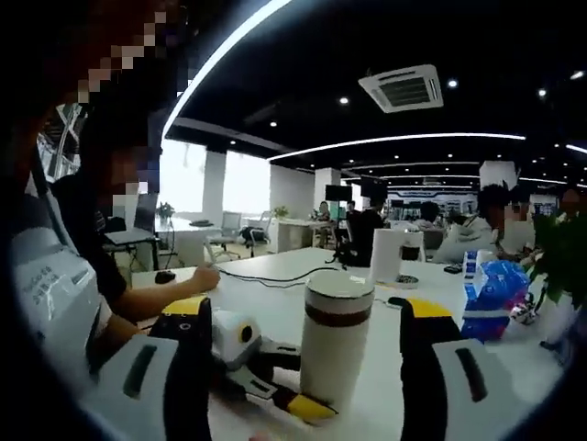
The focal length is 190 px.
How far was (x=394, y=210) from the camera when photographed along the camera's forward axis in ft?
16.711

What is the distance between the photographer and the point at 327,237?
428.8 cm

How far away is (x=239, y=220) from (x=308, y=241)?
59.43 inches

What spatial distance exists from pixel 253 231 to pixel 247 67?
2.551 metres

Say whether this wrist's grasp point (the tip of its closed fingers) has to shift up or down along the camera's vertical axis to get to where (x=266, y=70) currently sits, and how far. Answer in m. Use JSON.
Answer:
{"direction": "up", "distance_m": 2.169}

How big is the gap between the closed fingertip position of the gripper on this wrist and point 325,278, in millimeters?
37

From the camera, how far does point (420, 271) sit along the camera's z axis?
795 millimetres

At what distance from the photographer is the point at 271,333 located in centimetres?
37.4

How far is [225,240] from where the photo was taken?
3230 millimetres

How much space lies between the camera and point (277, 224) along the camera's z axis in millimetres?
3965

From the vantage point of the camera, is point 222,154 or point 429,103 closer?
point 429,103

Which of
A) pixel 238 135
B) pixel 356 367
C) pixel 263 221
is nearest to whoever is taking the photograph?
pixel 356 367

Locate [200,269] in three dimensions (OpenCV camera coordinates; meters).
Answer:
(-0.350, 0.181, 0.572)

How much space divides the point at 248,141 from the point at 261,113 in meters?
1.691

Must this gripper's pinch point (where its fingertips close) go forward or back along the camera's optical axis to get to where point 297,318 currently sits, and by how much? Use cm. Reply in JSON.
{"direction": "forward", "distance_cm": 31.8}

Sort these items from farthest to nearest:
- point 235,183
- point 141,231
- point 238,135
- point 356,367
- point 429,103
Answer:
point 235,183, point 238,135, point 429,103, point 141,231, point 356,367

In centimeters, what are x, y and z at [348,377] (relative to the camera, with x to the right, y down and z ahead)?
(4.2, 15.3, 13.3)

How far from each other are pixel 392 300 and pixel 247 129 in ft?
15.089

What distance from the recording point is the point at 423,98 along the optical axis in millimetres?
1955

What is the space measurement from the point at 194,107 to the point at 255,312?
156.81 inches

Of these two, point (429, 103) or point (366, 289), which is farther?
point (429, 103)

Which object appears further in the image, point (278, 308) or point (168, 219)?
point (168, 219)

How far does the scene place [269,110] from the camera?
132.89 inches

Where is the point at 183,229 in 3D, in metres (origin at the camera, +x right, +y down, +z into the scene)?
(-1.507, 0.165, 2.097)

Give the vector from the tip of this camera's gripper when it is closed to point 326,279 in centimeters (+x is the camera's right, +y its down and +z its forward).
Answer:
(0.8, 0.0, 3.5)

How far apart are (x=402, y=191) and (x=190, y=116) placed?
19.958 ft

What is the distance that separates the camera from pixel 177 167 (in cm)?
377.1
